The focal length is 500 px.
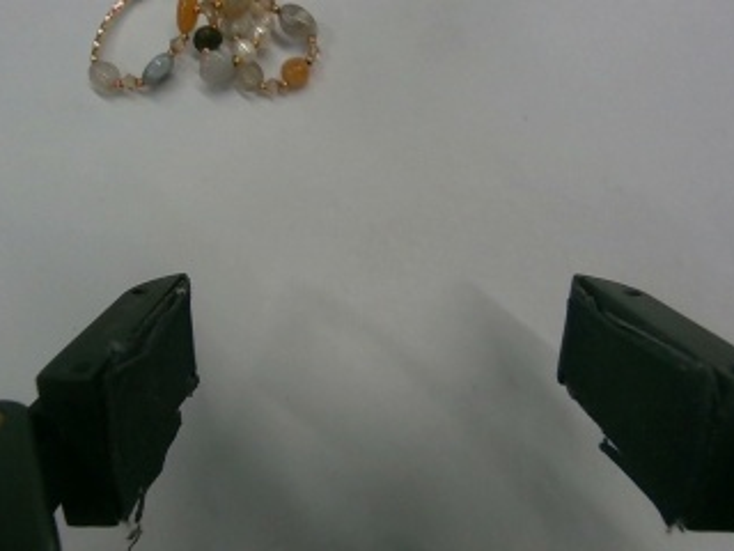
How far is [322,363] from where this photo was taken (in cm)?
11.9

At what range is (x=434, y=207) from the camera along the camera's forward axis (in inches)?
5.07

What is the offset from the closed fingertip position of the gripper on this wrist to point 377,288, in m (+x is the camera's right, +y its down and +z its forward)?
(0.001, -0.003, 0.011)

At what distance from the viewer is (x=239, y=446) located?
0.11 m

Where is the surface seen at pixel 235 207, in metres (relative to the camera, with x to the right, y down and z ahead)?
(-0.034, -0.017, 0.126)

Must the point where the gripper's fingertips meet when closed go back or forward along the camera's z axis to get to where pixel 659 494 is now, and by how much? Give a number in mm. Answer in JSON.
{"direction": "back", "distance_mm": 41}

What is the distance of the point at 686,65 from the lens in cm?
14.2

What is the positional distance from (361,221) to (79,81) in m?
0.09

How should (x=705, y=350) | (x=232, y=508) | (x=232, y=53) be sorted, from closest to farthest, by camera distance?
(x=705, y=350), (x=232, y=508), (x=232, y=53)

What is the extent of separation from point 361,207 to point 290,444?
0.06m

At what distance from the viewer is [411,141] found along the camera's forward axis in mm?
133

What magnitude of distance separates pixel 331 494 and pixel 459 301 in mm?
54

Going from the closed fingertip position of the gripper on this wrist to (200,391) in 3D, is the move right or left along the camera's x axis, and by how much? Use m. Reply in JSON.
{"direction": "left", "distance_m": 0.041}

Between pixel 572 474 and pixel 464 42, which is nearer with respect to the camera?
pixel 572 474

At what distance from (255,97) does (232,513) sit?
105 mm

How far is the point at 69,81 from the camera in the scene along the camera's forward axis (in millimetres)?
134

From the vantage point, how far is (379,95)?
0.446 ft

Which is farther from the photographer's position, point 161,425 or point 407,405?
point 407,405

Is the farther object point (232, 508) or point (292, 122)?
point (292, 122)

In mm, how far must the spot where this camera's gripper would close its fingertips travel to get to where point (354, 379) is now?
20

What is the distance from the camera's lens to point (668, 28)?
145mm

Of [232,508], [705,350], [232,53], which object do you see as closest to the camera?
[705,350]

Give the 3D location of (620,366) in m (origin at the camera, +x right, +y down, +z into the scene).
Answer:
(0.038, 0.014, 0.078)

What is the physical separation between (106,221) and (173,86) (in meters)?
0.04

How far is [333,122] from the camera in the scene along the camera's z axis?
0.437 ft

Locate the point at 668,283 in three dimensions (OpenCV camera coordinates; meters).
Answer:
(0.074, 0.002, 0.127)

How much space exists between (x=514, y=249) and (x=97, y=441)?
3.97 inches
